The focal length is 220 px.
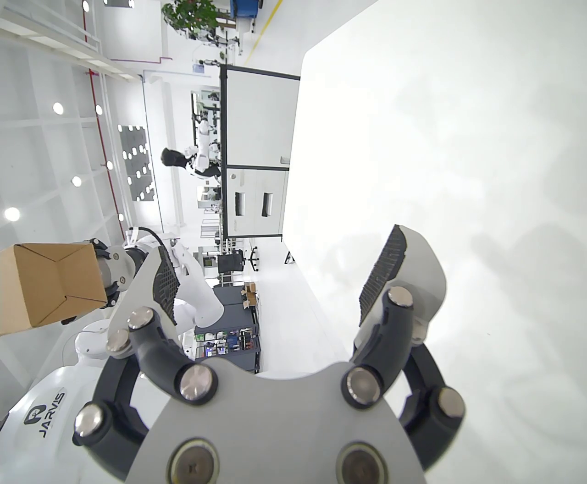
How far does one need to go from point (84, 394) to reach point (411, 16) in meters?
0.803

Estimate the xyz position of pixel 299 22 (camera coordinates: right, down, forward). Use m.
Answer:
(0.200, -2.356, 2.270)

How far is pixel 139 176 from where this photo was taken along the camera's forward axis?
19.714ft

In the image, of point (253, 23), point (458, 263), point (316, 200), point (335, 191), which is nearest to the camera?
point (458, 263)

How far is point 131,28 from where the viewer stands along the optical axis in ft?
15.623

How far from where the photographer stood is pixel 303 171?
2.043ft

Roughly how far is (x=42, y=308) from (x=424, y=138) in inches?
17.55

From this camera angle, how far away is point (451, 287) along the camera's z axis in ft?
0.745

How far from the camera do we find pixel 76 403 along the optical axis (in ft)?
1.232

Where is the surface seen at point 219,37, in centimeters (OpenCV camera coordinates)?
(-134.3, -434.9, 456.9)

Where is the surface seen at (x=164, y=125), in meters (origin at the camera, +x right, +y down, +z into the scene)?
(-3.184, -3.020, 5.896)

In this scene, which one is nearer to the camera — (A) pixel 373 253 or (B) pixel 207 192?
(A) pixel 373 253

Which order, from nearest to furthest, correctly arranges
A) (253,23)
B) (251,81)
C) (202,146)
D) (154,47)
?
(251,81) → (202,146) → (253,23) → (154,47)

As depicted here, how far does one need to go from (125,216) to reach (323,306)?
730.4cm

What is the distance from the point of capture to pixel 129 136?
5.659 m

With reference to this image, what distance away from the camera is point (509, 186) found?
171 mm

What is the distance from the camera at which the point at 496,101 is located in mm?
173

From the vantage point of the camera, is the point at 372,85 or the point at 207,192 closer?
the point at 372,85

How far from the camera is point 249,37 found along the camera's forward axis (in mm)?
4500

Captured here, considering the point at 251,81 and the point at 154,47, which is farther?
the point at 154,47

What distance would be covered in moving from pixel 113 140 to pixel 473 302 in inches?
295.09

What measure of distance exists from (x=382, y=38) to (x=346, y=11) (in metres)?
1.853

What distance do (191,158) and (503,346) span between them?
2.401 meters
